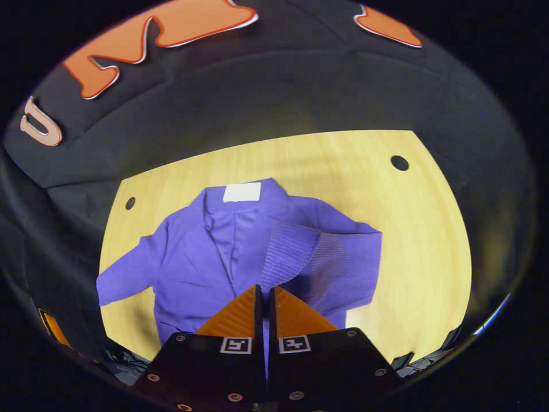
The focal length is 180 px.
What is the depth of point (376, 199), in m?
0.345
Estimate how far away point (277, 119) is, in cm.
39.9
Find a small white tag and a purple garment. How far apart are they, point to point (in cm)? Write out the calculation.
Small white tag: pixel (243, 192), depth ≈ 41.9 cm
Purple garment: pixel (225, 246), depth ≈ 37.7 cm
Difference across the image ≈ 13.8 cm
Depth difference = 41.9 - 37.7 = 4.2 cm
Total distance = sqrt(difference across the image^2 + depth difference^2) = sqrt(13.8^2 + 4.2^2) = 14.4 cm
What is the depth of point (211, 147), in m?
0.509
